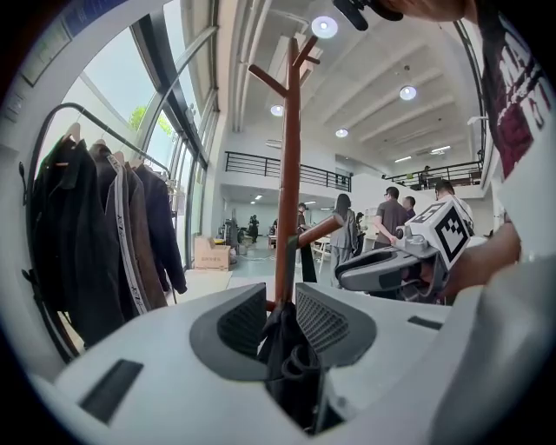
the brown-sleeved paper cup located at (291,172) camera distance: Not in this picture
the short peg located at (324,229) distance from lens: 0.14 meters
